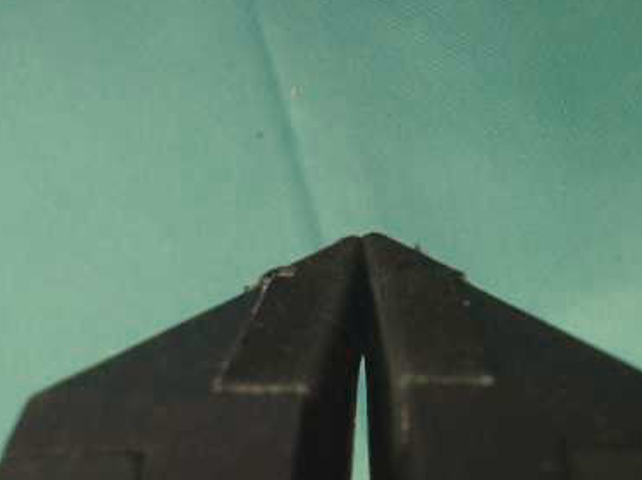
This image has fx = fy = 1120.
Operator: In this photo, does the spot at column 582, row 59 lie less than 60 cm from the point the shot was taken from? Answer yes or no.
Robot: Yes.
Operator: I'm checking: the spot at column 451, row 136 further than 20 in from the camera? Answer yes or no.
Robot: No.
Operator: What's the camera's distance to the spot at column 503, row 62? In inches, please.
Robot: Approximately 12.3 in.
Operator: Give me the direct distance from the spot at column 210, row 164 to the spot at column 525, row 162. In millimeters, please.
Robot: I'd say 89 mm.
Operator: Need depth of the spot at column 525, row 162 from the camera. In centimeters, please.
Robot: 31.8 cm, roughly.
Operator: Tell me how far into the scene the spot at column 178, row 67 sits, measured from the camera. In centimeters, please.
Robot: Its depth is about 30.3 cm.
